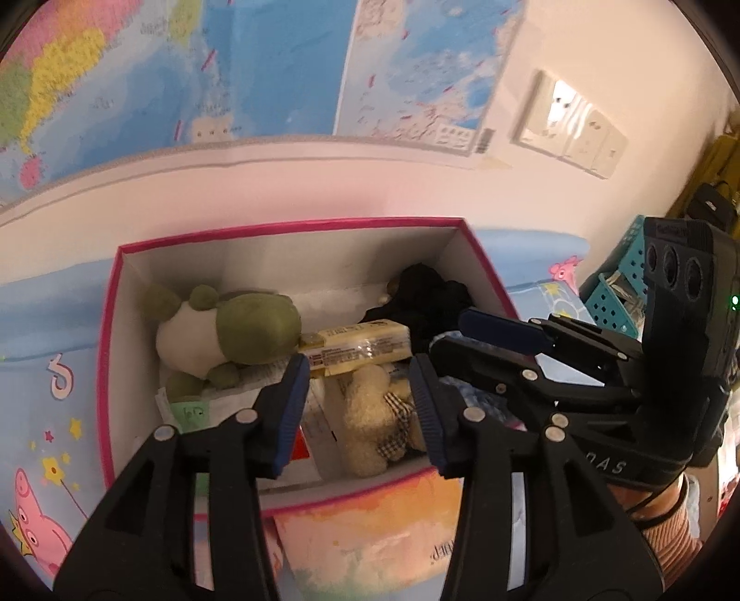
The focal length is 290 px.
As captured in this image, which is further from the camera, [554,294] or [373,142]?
[554,294]

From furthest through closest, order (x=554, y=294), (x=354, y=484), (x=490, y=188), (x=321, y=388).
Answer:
(x=554, y=294), (x=490, y=188), (x=321, y=388), (x=354, y=484)

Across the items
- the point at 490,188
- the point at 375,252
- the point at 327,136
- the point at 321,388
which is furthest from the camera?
the point at 490,188

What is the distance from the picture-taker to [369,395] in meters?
0.173

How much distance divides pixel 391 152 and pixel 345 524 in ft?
0.886

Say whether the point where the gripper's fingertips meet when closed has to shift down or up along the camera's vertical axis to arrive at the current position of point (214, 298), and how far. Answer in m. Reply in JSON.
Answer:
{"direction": "up", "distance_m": 0.029}

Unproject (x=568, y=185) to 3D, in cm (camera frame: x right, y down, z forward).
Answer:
(28.9, -14.5, 29.4)

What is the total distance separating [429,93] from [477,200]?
0.143 metres

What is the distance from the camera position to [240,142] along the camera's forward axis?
0.565 ft

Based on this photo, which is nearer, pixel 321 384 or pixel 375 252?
pixel 321 384

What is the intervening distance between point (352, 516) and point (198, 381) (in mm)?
141

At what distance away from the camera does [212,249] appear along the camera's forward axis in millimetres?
183

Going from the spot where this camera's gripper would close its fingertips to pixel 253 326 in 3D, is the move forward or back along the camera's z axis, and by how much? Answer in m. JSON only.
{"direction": "forward", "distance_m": 0.051}

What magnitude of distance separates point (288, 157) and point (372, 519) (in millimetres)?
255

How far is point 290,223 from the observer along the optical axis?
0.190 metres

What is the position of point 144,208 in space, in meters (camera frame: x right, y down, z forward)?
(-0.178, -0.068, 0.181)

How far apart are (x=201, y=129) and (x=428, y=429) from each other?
0.711 feet

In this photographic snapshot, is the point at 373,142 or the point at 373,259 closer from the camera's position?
the point at 373,142

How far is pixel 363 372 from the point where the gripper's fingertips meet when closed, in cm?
4.7

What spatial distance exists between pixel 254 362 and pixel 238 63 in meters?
0.206

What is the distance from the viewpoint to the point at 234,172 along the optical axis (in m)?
0.190

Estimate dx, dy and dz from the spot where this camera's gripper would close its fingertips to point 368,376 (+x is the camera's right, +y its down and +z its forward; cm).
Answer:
(0.6, 1.9, 4.3)

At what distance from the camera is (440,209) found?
11.19 inches

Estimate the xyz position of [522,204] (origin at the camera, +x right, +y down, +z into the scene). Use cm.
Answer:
(20.9, -11.0, 30.7)

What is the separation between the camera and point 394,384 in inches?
7.42

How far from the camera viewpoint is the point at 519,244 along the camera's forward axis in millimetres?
339

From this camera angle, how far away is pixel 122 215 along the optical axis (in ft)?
0.575
